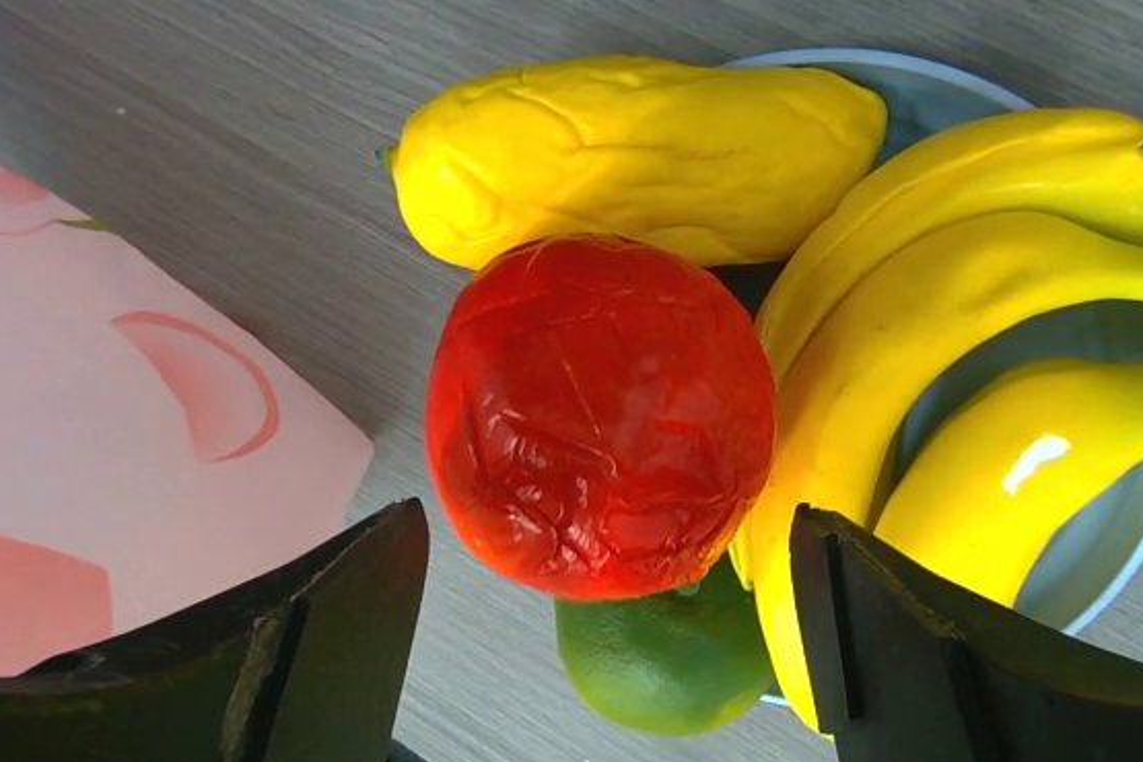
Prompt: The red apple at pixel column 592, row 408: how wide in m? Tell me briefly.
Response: About 0.069 metres, judging by the image.

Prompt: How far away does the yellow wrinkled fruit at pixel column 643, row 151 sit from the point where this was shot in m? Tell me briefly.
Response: Roughly 0.178 metres.

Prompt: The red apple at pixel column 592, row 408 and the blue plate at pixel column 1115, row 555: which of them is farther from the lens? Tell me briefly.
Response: I'd go with the blue plate.

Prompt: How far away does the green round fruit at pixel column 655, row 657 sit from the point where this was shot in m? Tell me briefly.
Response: 0.222 metres.

